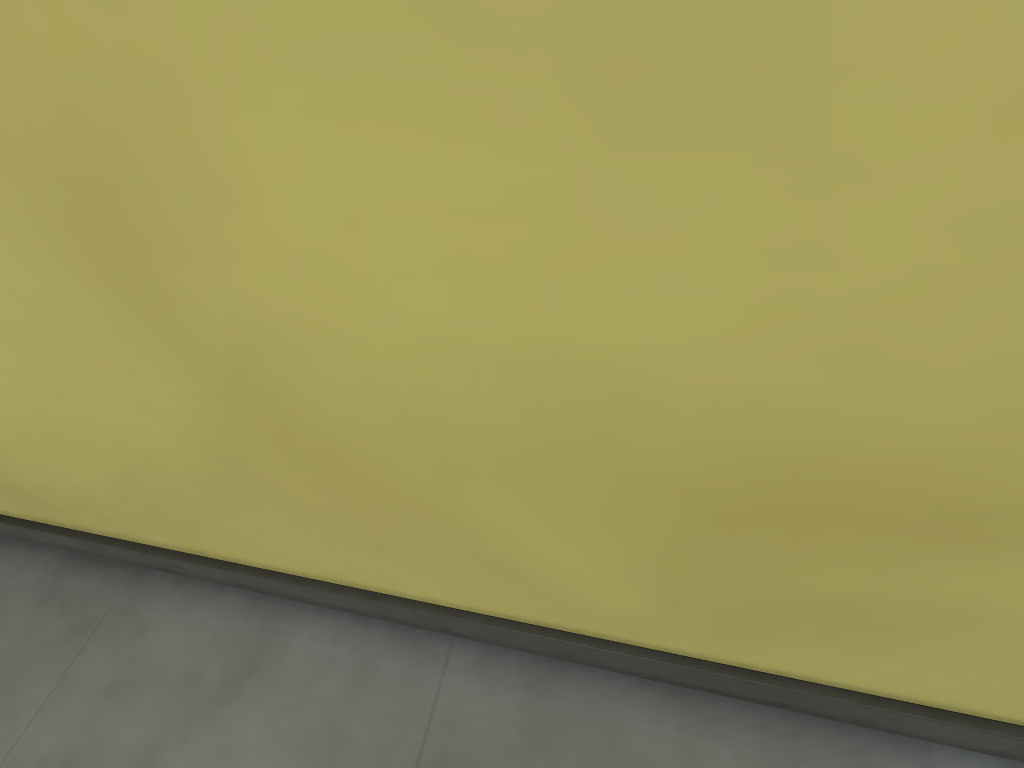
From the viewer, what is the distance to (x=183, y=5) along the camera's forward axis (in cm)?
15.0

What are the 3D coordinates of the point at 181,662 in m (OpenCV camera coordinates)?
(-0.424, 0.358, 0.659)

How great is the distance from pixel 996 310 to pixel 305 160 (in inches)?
9.23

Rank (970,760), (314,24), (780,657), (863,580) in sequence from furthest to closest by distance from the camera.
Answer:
(970,760), (780,657), (863,580), (314,24)

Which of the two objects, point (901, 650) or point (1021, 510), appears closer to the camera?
point (1021, 510)

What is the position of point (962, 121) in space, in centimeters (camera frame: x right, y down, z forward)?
(11.2, -6.6, 12.8)

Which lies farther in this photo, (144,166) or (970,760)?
(970,760)

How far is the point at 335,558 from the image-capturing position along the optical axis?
538mm

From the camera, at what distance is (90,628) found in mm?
707

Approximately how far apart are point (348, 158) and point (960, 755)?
727 mm

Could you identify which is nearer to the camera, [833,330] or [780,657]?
[833,330]

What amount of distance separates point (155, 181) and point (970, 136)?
0.27 meters

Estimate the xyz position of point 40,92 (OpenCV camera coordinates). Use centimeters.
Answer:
(-17.0, -10.5, 18.5)

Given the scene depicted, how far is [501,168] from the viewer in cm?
16.6

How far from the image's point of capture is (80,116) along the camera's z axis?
18.8 cm

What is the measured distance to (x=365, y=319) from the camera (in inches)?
9.36

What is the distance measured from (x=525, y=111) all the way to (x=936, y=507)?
26.1 centimetres

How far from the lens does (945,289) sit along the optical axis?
162 mm

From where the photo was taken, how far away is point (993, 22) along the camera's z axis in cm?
11.3

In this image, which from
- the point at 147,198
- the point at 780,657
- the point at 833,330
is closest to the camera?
the point at 833,330

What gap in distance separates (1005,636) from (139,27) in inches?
21.09

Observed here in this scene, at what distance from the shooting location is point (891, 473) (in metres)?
0.23

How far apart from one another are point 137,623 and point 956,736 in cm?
94.8
